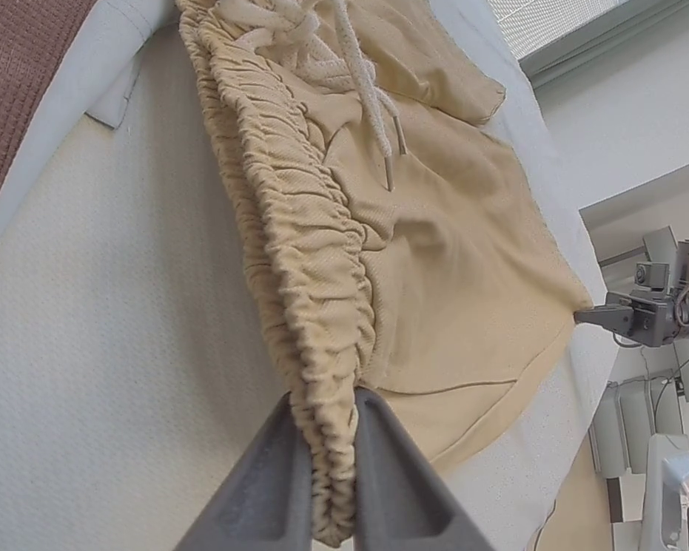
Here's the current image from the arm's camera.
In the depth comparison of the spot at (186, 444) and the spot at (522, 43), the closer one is the spot at (186, 444).
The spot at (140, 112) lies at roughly 11.9 cm from the camera.
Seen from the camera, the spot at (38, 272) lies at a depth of 8.6 cm.
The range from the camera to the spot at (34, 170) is 8.4 cm.
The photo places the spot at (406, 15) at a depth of 31.8 cm.
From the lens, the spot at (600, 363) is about 67.7 cm away.
